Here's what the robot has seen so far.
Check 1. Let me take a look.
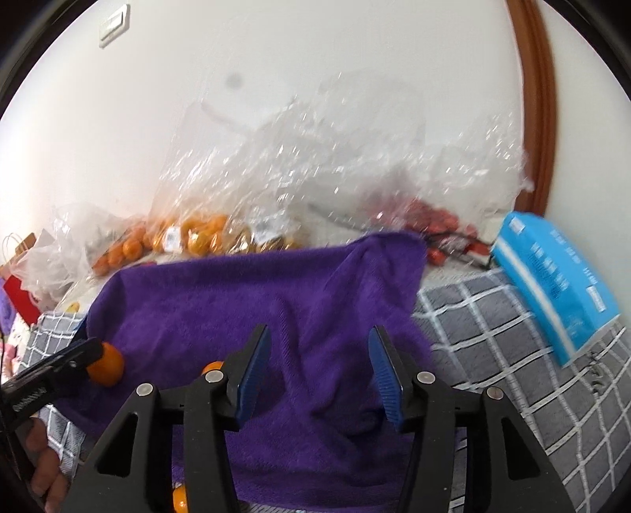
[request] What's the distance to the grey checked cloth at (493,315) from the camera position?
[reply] 17.2 cm
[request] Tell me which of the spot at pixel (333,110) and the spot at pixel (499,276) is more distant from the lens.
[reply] the spot at pixel (499,276)
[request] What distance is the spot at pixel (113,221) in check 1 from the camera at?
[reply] 29.8 cm
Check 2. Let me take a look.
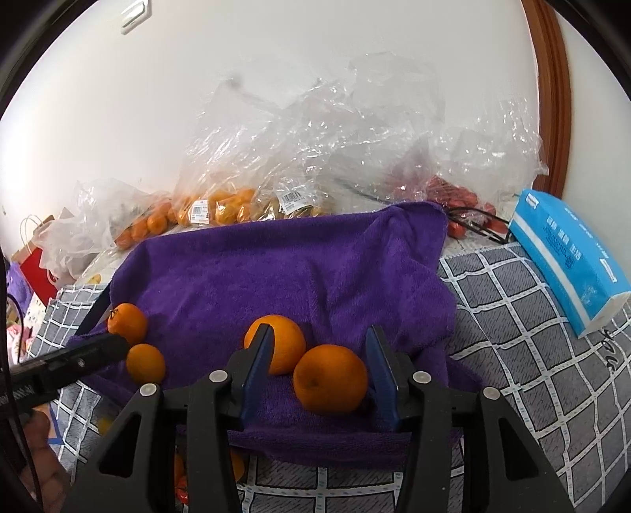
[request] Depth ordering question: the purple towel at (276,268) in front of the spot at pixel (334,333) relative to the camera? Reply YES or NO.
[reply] NO
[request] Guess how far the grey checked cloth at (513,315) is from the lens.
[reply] 15.0 cm
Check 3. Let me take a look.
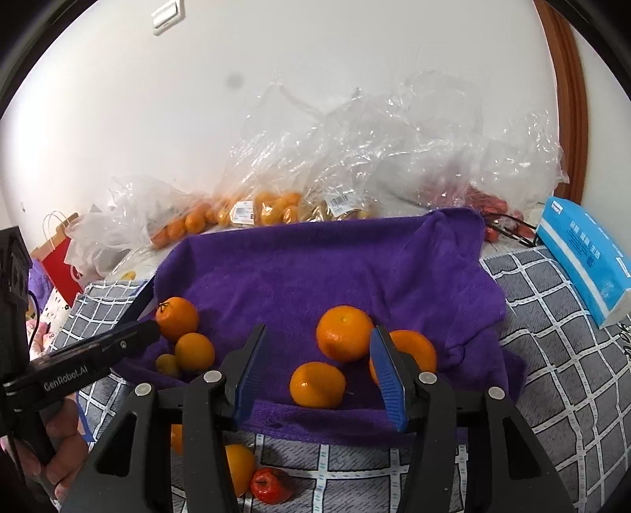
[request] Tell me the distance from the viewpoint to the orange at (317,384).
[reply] 12.6 cm
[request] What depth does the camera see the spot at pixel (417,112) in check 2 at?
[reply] 17.6 cm
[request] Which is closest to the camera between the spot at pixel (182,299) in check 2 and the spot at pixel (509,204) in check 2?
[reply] the spot at pixel (182,299) in check 2
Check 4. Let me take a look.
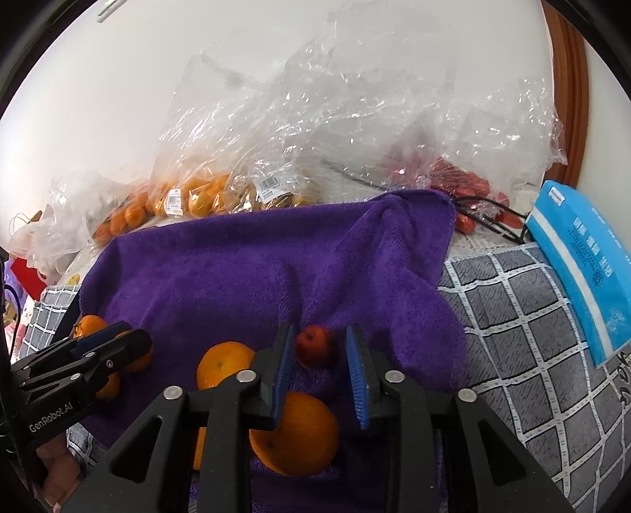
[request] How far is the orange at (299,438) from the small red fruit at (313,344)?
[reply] 5.2 cm
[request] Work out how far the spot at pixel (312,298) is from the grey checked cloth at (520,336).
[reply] 15.0 cm
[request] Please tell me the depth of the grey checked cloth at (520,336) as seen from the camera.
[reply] 11.8 cm
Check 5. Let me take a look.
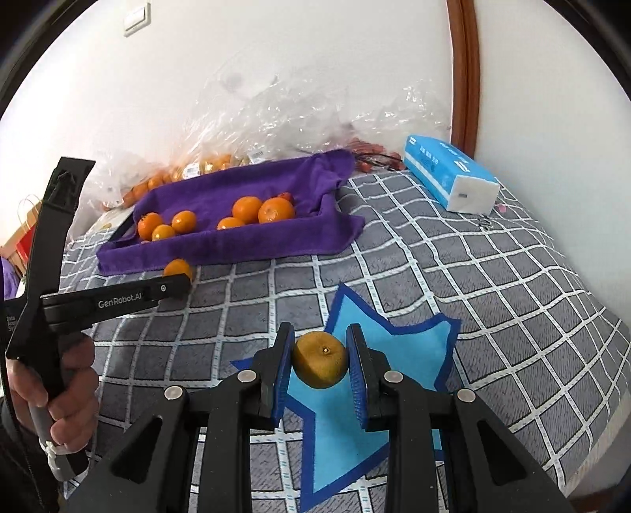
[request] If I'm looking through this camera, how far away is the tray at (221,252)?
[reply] 23.8 cm
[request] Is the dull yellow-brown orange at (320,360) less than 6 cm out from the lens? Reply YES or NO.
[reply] NO
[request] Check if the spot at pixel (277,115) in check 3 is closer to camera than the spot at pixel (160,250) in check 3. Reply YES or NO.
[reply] YES
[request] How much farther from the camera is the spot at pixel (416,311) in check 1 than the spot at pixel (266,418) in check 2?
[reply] 7.5 cm
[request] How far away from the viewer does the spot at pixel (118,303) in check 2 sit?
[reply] 20.5 cm
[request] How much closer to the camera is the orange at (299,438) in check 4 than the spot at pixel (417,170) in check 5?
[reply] 25.7 cm
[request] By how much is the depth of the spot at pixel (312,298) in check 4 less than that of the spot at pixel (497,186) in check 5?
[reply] 8.5 cm
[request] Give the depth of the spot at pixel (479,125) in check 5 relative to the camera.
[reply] 42.6 cm
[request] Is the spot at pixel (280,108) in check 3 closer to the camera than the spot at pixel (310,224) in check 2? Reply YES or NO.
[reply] NO
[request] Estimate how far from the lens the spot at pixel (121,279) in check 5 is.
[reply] 23.8 cm
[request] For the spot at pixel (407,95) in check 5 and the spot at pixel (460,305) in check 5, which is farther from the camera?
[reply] the spot at pixel (407,95) in check 5
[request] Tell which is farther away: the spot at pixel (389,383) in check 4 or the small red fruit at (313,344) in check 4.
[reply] the small red fruit at (313,344) in check 4
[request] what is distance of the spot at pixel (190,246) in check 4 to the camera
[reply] 22.4 cm
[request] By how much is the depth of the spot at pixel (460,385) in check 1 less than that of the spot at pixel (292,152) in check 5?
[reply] 29.5 cm
